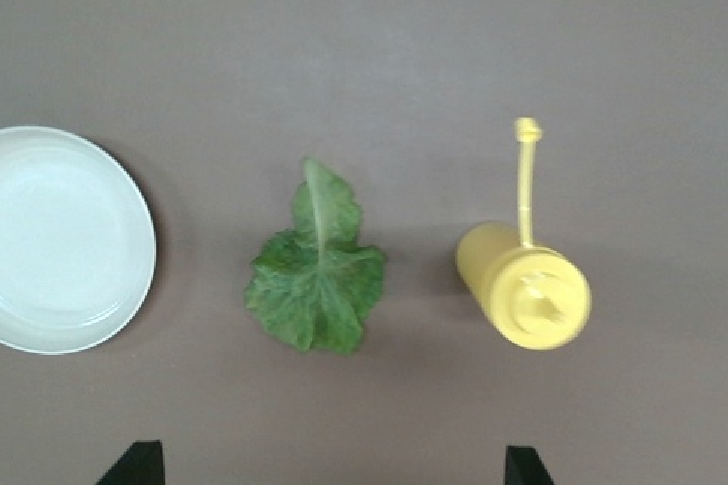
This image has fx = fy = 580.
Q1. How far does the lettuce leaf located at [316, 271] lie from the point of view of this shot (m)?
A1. 0.504

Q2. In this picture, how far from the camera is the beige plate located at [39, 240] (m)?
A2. 0.512

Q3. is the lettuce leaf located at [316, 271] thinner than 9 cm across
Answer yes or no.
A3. No.

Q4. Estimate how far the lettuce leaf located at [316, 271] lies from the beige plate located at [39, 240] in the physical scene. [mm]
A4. 249

